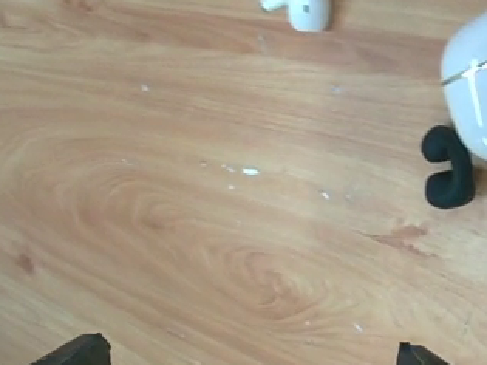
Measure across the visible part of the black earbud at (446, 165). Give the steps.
Physical size ≈ 2.7 cm
Edge pixels: (443, 125), (451, 208)
Apparent size = √((451 − 443)² + (208 − 125)²) = 83 px
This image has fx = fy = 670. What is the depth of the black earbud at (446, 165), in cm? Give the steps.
Depth = focal length × physical size / apparent size = 670 × 2.7 / 83 = 21.8 cm
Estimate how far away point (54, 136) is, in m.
0.358
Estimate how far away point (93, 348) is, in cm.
13.6
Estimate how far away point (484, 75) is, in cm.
18.7
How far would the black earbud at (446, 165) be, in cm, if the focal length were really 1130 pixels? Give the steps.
Depth = focal length × physical size / apparent size = 1130 × 2.7 / 83 = 36.8 cm
